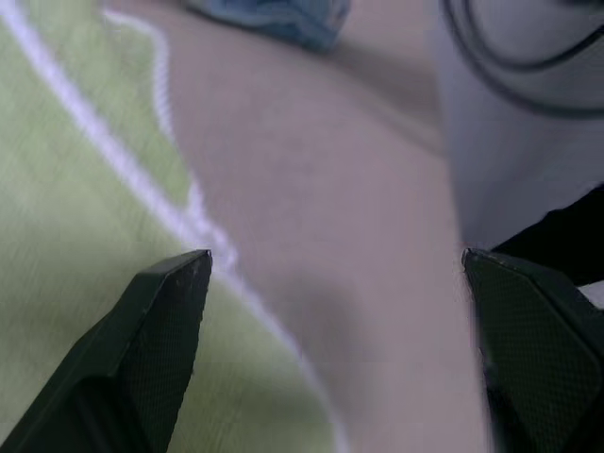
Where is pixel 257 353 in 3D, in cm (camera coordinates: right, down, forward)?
(-1.5, 4.3, 12.9)

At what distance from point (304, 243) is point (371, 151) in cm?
9.8

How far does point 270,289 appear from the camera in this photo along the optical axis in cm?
15.0

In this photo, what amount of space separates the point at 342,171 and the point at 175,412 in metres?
0.167

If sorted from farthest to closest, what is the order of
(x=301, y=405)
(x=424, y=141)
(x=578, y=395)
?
(x=424, y=141) > (x=301, y=405) > (x=578, y=395)

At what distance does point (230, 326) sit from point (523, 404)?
0.091 m

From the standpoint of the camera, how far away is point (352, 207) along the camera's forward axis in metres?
0.200

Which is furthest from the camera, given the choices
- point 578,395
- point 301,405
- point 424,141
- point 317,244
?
point 424,141

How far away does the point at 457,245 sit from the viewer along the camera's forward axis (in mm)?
199

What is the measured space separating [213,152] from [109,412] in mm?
158

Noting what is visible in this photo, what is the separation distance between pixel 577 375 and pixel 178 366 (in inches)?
2.89

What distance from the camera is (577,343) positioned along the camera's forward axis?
0.199ft

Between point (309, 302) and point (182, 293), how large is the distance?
0.076 metres

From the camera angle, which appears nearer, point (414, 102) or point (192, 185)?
point (192, 185)

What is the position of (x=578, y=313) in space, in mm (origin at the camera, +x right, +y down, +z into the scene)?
(49, 15, 65)

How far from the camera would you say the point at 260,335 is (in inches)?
5.28

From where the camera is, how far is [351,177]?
21.6 cm

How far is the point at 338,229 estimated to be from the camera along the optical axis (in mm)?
185

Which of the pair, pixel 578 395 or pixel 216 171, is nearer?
pixel 578 395

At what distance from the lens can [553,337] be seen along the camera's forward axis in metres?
0.066

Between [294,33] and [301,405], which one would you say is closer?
[301,405]

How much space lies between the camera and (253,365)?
125 mm

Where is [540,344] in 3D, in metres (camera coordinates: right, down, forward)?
(0.045, 0.022, 0.070)
